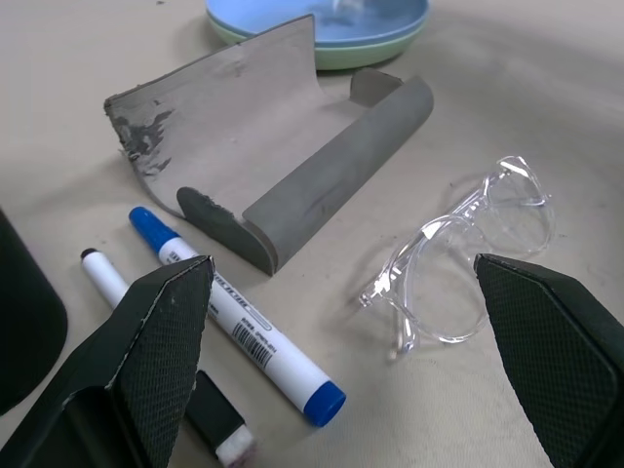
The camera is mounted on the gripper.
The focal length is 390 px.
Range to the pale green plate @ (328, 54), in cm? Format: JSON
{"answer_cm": 24}
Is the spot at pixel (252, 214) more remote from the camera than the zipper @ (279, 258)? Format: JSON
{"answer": null}
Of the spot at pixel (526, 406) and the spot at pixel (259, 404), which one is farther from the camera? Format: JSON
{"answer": "spot at pixel (259, 404)"}
